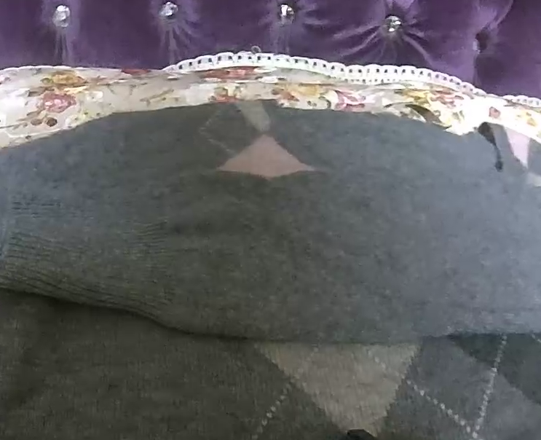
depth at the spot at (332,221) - 221 mm
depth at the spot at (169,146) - 261 mm
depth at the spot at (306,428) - 134 mm
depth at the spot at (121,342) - 150 mm
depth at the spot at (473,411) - 145 mm
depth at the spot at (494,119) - 381 mm
